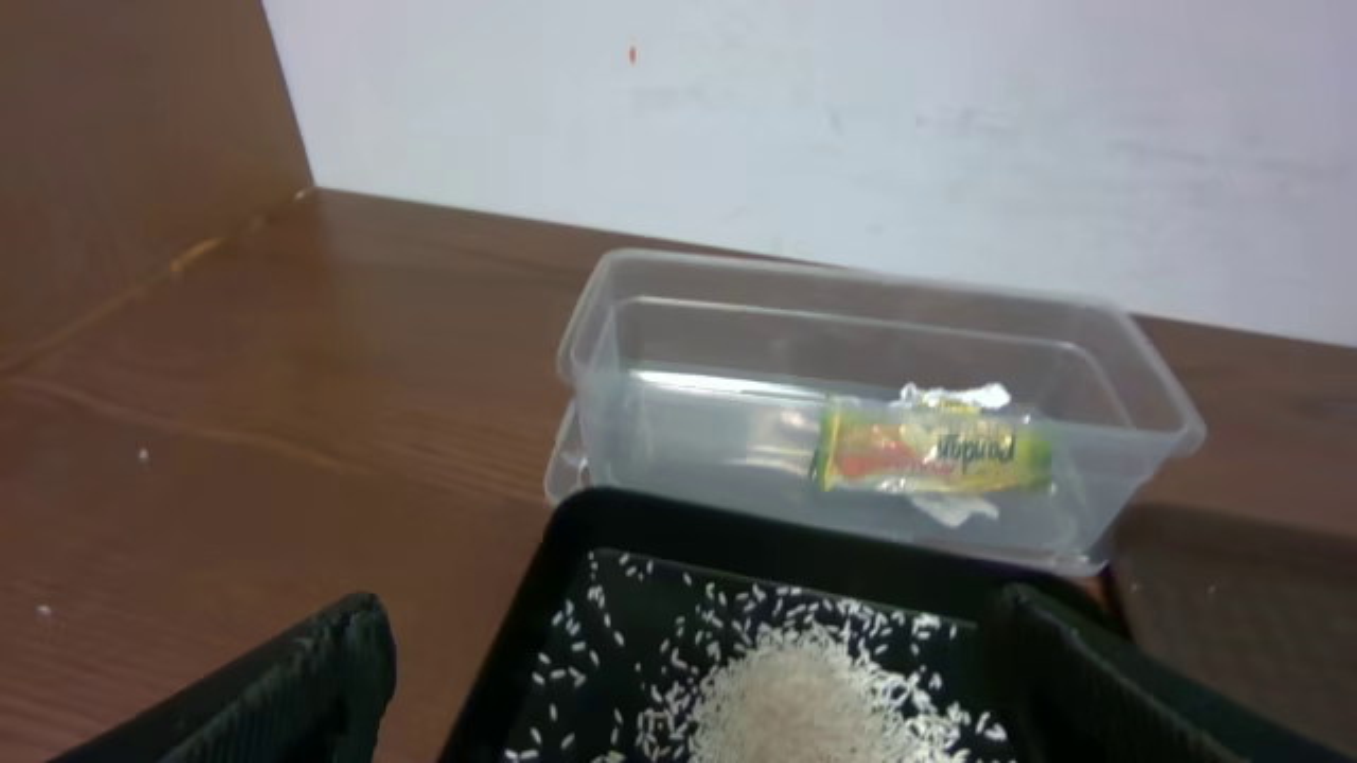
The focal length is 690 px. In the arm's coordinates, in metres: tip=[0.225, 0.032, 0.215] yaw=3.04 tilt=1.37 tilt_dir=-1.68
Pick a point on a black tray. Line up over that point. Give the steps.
Black tray: pixel (709, 543)
Where the gripper would land: below the image
Error right in the image ≈ 0.029 m
Error up in the image ≈ 0.180 m
Image right, in the arm's axes = (cos(yaw), sin(yaw)) = (cos(3.04), sin(3.04)) = (-0.995, 0.101)
Image up, in the arm's axes = (-sin(yaw), cos(yaw)) = (-0.101, -0.995)
Move = error right × image right + error up × image up = 0.029 × (-0.995, 0.101) + 0.180 × (-0.101, -0.995) = (-0.047, -0.176) m
Target = tip + move = (0.225, 0.032) + (-0.047, -0.176) = (0.178, -0.144) m
Distance to move = √((-0.047)² + (-0.176)²) = 0.182 m
Already lined up (within 0.02 m)? 0.182 ≥ 0.02, so no
